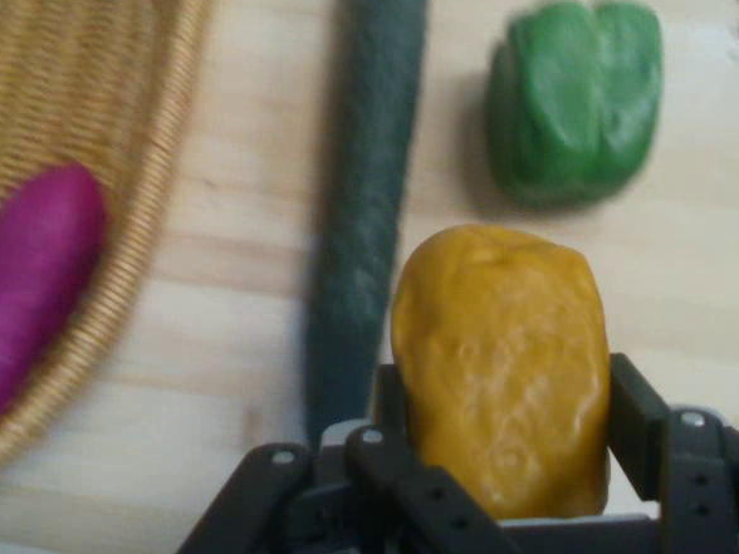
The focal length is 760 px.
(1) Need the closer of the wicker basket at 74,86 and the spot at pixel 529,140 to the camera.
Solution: The spot at pixel 529,140.
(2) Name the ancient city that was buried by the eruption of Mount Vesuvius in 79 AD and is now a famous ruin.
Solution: Pompeii
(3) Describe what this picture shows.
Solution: A black gripper holds a yellow-orange pepper-like item above a pale wooden surface with a long dark cucumber, a green pepper, and a woven basket containing a purple vegetable.
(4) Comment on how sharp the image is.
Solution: The image is rather soft, with the background items blurrier than the object in the gripper.
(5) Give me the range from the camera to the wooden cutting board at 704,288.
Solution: Around 343 mm.
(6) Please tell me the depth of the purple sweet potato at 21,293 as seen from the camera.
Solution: Around 290 mm.
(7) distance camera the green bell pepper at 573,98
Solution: Around 299 mm.
